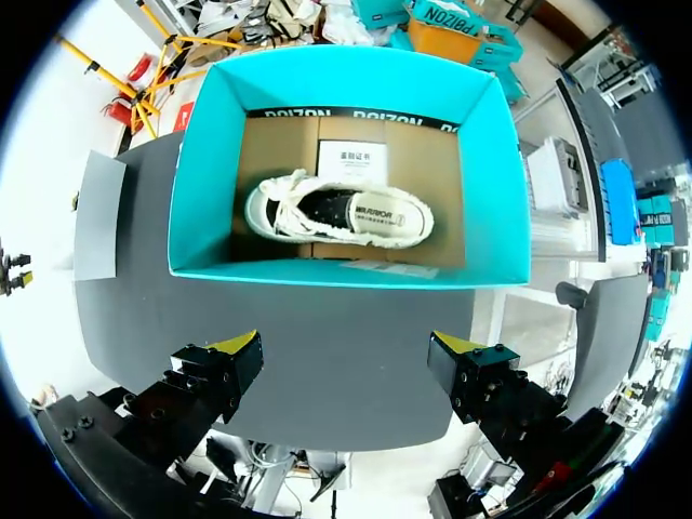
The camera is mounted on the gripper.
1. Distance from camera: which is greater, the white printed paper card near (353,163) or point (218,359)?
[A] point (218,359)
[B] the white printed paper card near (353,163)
B
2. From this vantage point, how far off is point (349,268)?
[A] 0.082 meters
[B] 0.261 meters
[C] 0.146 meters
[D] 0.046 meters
B
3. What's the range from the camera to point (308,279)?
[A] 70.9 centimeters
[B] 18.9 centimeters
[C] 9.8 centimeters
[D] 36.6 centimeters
B
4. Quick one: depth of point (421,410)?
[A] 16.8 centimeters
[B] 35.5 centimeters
B
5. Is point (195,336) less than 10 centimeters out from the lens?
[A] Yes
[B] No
B
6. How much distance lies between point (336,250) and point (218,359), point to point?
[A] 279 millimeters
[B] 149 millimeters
A
